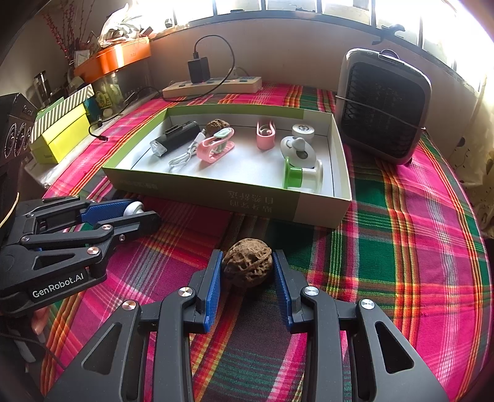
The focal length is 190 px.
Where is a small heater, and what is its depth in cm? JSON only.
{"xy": [383, 98], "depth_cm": 14.0}
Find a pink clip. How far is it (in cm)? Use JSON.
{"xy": [215, 147], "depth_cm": 19.1}
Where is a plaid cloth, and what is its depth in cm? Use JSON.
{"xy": [407, 246], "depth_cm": 12.1}
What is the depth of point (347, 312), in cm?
6.6
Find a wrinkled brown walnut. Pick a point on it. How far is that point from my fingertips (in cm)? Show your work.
Where the fingertips would meet: at (247, 259), depth ≈ 12.9 cm
Wrinkled brown walnut: at (247, 263), depth ≈ 10.3 cm
Ahead = object depth - fingertip depth = 10.3 - 12.9 = -2.6 cm
Right of the fingertips ≈ 0.0 cm
Down from the fingertips ≈ -0.6 cm
Distance = sqrt(ahead^2 + right^2 + down^2) = sqrt((-2.6)^2 + 0.0^2 + (-0.6)^2) = 2.7 cm
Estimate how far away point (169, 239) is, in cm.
14.5
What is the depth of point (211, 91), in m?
0.357
